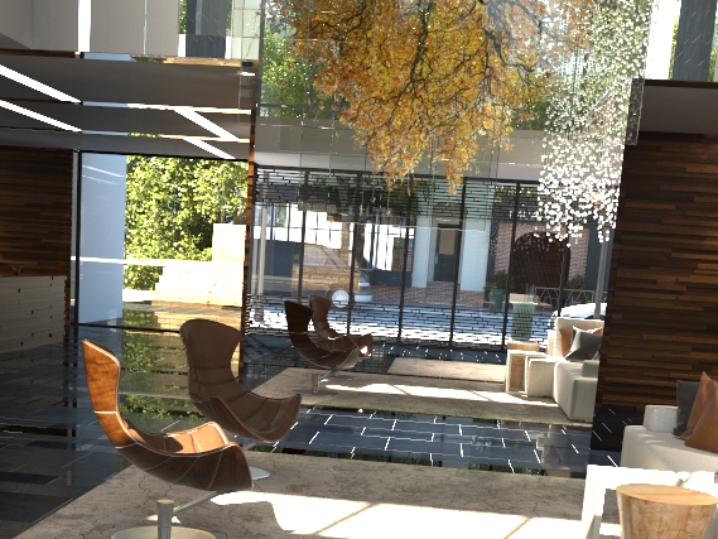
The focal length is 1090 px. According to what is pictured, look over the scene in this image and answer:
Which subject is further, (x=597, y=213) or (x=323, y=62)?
(x=597, y=213)

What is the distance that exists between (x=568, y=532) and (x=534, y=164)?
365 centimetres

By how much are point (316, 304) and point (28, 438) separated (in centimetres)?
254

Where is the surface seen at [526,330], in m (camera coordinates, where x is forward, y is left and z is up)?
(8.60, -1.31, -0.48)

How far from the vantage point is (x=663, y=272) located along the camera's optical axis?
1139 cm

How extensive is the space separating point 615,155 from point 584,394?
181 centimetres

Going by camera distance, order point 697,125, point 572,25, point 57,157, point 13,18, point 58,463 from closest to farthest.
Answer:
point 58,463
point 572,25
point 13,18
point 697,125
point 57,157

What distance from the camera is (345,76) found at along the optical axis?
779 cm

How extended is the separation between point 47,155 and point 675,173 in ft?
34.4

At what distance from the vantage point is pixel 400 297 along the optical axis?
8.68 metres

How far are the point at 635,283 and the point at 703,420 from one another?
17.5ft

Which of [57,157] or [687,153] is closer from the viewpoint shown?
[687,153]

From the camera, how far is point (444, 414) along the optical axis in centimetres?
865

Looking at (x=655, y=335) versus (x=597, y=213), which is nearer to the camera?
(x=597, y=213)

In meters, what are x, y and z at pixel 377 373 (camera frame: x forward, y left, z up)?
(8.69, -0.15, -0.83)

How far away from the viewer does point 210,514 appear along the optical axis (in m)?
5.47

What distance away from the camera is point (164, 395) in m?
10.0

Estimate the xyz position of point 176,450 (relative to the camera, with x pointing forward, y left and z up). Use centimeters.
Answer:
(509, 87, -85)

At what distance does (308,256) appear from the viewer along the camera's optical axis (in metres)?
8.74

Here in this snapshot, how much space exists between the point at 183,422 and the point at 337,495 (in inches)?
106

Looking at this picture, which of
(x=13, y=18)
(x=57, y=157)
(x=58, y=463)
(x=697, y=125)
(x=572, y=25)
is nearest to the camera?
(x=58, y=463)

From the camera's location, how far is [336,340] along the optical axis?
28.6 ft

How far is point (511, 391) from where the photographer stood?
8604mm
